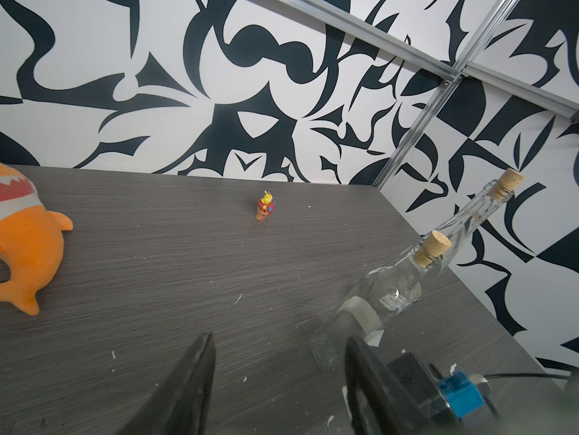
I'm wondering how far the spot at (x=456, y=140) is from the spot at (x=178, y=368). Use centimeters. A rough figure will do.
96 centimeters
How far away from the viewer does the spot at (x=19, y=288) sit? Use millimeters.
276 millimeters
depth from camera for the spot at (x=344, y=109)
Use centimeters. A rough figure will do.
72 centimeters
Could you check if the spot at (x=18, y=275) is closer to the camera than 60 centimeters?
yes
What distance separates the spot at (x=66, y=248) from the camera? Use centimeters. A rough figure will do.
37 centimeters
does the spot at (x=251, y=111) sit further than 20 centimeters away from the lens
yes
